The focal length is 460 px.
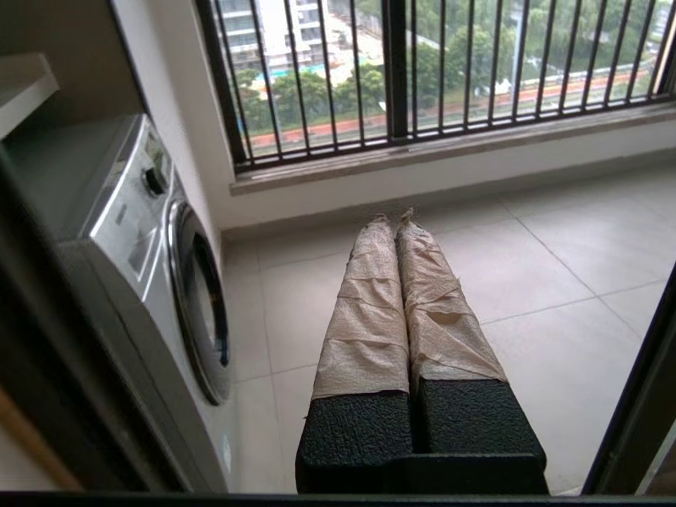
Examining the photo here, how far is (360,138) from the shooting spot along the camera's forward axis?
206.9 centimetres

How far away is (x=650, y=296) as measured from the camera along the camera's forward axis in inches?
66.12

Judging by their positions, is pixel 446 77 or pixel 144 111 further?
pixel 446 77

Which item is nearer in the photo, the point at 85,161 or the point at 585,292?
the point at 85,161

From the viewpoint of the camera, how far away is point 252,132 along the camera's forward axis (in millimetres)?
1938

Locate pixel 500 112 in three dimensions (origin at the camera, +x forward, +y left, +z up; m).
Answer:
(2.144, -0.762, 0.662)

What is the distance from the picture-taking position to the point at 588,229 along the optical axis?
1.99 metres

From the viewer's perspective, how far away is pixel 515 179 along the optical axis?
2231 millimetres

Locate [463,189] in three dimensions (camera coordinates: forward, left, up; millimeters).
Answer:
(2186, -600, 307)

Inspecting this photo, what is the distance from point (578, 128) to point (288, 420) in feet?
6.10

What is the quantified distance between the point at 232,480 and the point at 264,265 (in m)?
0.99

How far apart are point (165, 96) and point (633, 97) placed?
2.21 meters

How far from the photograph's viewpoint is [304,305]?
5.692ft

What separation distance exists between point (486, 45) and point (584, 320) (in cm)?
119.2

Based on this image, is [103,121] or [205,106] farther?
[205,106]

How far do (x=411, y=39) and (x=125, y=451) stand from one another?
1813 millimetres

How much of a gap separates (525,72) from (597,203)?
2.271 ft

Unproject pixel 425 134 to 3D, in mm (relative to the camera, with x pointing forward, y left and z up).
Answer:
(2120, -404, 549)

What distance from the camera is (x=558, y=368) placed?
1.48 meters

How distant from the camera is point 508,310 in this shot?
5.491 feet

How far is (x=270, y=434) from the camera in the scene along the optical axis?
133.0 centimetres
